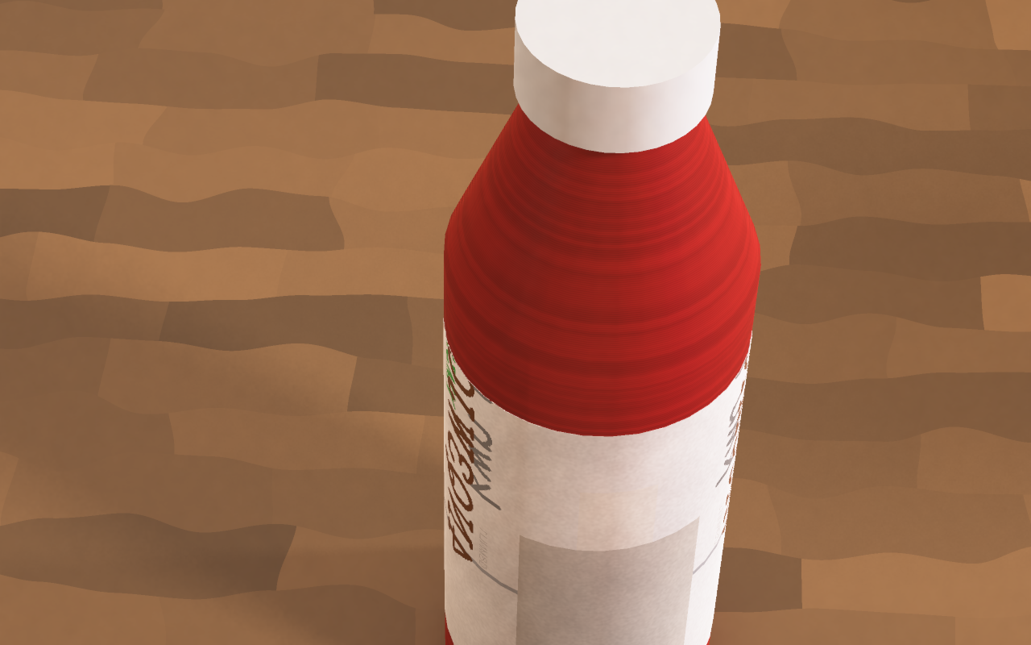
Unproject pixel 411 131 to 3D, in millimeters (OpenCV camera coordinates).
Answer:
(-24, -45, 576)

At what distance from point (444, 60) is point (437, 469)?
4.92 inches

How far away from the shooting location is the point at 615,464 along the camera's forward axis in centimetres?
39.7

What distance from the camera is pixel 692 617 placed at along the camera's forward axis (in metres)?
0.444

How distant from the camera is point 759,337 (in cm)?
53.5

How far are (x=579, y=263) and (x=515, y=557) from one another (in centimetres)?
7.1

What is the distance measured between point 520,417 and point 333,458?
12.4 centimetres

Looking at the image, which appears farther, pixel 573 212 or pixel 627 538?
pixel 627 538

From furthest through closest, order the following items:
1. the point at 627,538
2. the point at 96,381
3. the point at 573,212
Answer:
the point at 96,381
the point at 627,538
the point at 573,212

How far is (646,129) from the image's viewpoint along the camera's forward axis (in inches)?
14.02

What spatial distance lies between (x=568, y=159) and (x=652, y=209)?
0.049 ft

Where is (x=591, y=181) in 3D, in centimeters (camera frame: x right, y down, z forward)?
(1.1, -2.1, 36.5)

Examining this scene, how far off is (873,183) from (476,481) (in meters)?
0.186

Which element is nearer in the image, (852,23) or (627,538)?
(627,538)

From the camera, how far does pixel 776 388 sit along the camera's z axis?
52.5cm

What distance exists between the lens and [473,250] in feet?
1.260

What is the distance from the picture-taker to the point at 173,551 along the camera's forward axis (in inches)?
19.44

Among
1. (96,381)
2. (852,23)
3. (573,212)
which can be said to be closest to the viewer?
(573,212)

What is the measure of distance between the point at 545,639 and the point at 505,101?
0.183 meters

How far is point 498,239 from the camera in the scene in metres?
0.378

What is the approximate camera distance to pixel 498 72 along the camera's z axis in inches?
23.21

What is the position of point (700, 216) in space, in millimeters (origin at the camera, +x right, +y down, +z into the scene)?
(28, -16, 374)

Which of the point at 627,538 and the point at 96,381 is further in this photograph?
the point at 96,381
